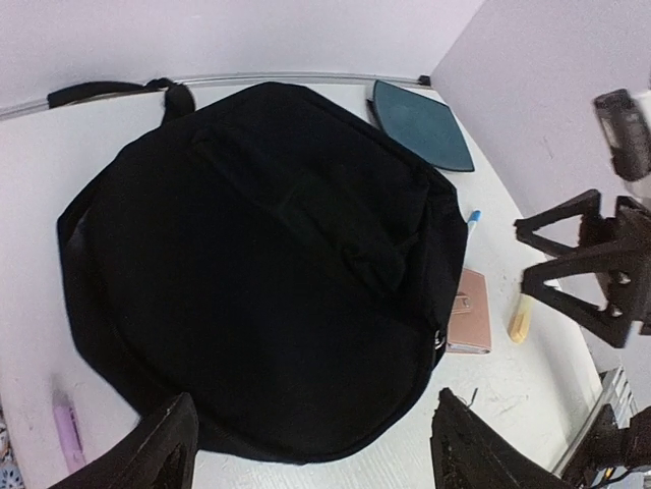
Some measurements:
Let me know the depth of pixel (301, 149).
Somewhere near 38.9 centimeters.
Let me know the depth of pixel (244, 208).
Somewhere near 33.1 centimeters.
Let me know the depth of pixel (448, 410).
Somewhere near 8.2 centimeters.
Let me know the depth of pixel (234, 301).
Somewhere near 29.4 centimeters.
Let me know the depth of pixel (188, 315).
Somewhere near 27.3 centimeters.
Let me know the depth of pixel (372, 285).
Somewhere near 34.3 centimeters.
